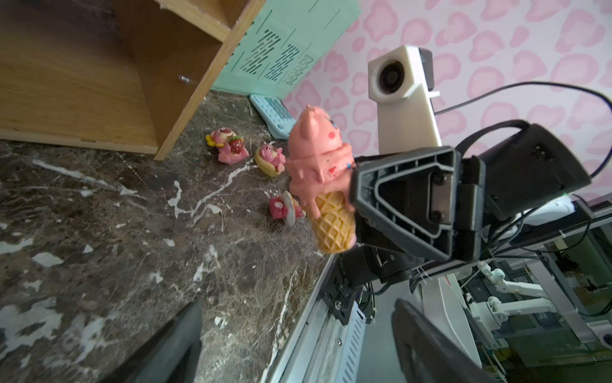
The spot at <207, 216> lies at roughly 27.6 cm from the camera.
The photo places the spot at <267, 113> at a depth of 48.7 cm.
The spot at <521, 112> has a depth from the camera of 50.8 cm.
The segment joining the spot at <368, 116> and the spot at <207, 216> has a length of 54.6 cm.
